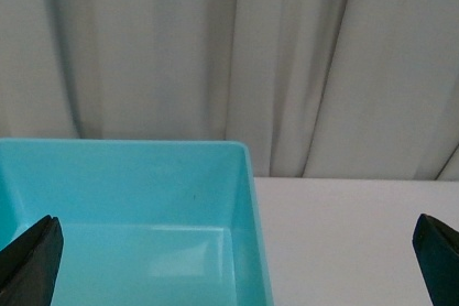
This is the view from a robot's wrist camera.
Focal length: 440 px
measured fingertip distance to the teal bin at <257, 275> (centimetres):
20.6
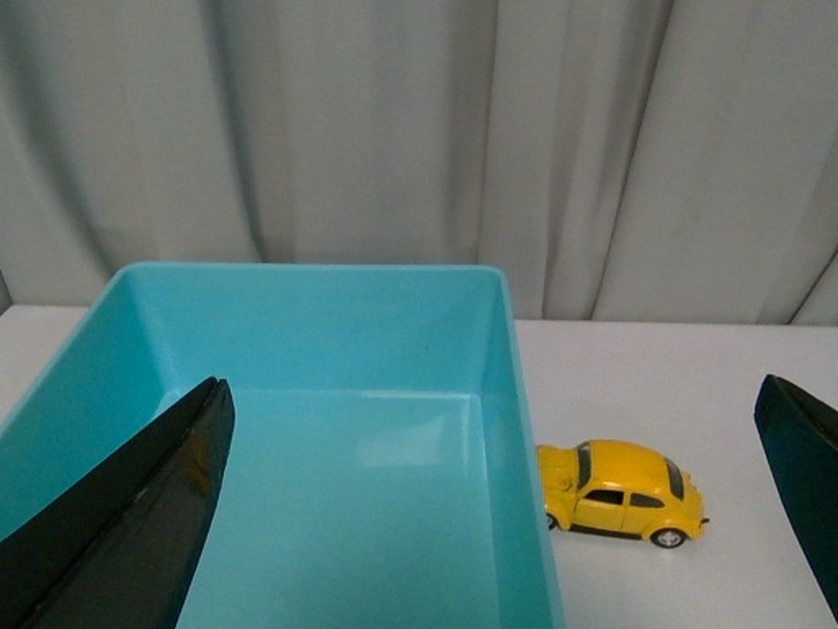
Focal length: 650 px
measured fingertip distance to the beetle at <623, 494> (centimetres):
28.2
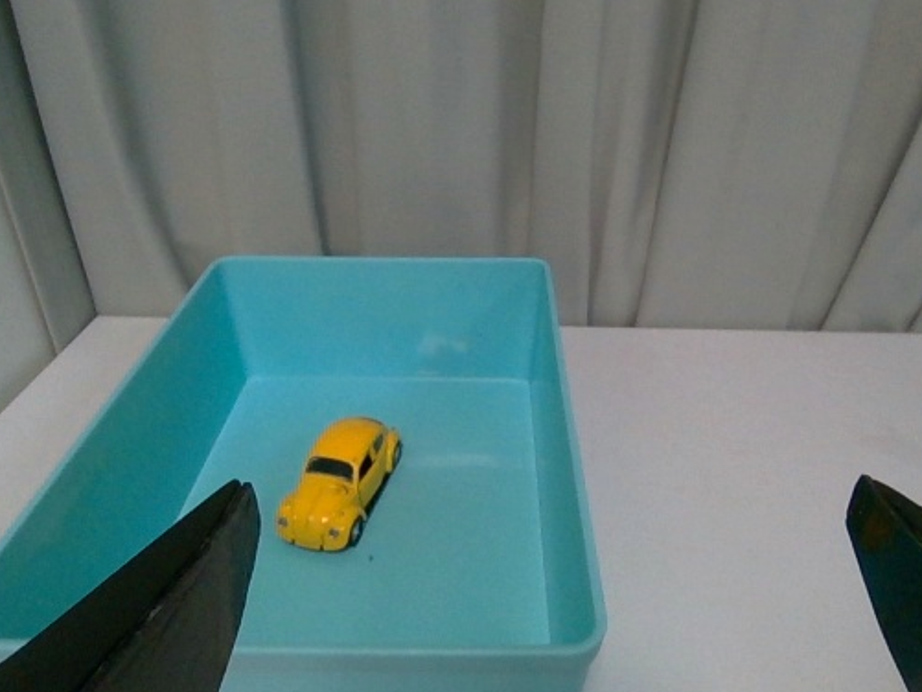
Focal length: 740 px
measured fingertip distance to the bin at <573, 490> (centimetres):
22.6
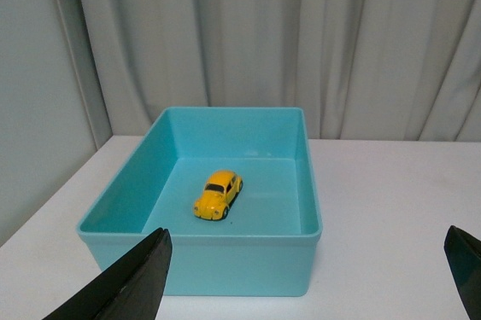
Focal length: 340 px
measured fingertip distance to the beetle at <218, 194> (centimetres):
37.6
